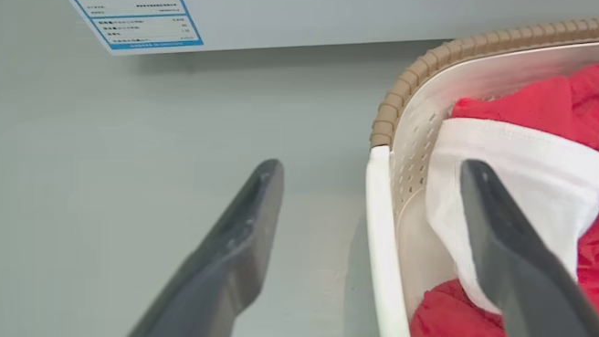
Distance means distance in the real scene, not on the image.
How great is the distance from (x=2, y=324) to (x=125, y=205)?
0.369 feet

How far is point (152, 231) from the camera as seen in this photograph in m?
0.324

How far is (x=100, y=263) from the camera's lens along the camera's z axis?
0.329 metres

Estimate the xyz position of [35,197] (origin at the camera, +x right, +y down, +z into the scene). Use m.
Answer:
(-0.184, 0.020, 0.340)

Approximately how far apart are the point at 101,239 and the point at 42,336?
7.2 centimetres

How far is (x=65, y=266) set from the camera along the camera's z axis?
13.13 inches

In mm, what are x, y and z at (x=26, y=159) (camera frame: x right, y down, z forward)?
(-190, -7, 340)

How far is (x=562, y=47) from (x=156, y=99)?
0.873 ft

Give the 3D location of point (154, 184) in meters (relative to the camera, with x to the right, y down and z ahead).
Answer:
(-0.097, 0.011, 0.324)

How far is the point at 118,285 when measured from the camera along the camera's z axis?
12.70 inches

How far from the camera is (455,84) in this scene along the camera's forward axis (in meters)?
0.228

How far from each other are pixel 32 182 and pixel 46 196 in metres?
0.014

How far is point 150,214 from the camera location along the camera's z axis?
32.5 centimetres

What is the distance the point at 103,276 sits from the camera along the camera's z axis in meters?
0.326

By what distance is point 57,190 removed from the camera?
1.117 ft

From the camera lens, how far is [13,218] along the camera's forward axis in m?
0.339

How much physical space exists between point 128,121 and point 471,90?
0.235m
